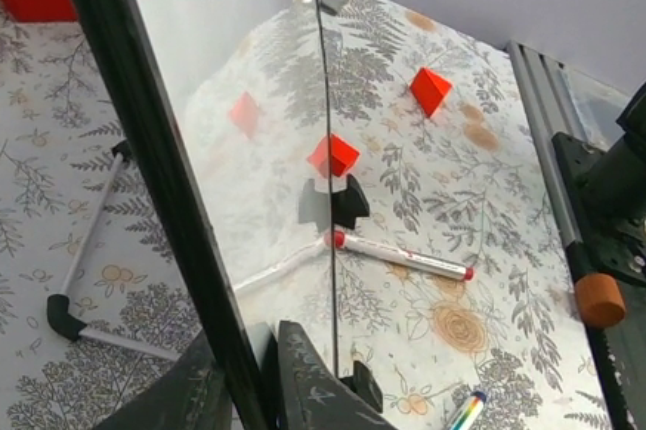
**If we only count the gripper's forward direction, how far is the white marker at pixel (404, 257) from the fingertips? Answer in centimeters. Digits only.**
19.6

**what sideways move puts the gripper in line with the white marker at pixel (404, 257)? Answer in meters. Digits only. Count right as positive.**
0.099

